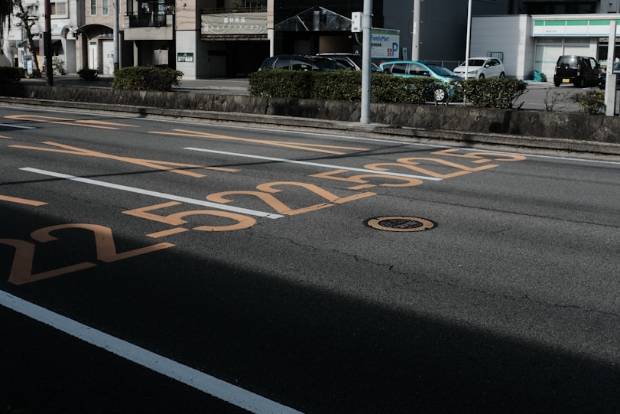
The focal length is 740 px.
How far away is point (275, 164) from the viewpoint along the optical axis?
12.8m

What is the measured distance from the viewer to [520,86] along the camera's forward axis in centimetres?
1819

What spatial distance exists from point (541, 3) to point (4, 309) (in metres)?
62.2

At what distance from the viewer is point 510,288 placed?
602cm

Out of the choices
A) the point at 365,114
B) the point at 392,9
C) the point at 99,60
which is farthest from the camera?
the point at 99,60

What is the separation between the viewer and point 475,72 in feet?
135

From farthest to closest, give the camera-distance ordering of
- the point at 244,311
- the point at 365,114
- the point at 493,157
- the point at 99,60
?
the point at 99,60
the point at 365,114
the point at 493,157
the point at 244,311

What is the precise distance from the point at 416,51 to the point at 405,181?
74.7ft

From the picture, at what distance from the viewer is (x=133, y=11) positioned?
62.3m

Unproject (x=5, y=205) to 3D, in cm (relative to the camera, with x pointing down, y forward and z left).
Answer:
(-2, 923, 382)

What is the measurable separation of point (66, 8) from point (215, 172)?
6275cm

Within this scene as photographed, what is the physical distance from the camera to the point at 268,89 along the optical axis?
23.2 m

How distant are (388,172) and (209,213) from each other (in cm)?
412

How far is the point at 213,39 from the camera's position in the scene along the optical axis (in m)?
55.7

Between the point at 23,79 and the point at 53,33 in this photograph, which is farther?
the point at 53,33

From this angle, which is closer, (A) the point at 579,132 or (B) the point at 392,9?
(A) the point at 579,132

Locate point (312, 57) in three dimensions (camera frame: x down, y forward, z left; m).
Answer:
(-6.14, 30.17, -0.09)

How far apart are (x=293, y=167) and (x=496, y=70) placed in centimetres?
3377

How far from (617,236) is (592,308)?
2545 mm

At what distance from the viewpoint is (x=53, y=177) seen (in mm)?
11312

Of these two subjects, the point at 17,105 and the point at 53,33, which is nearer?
the point at 17,105

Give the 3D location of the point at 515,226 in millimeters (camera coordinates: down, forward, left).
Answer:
(214, 8225, -2302)

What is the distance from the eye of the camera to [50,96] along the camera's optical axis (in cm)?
2935
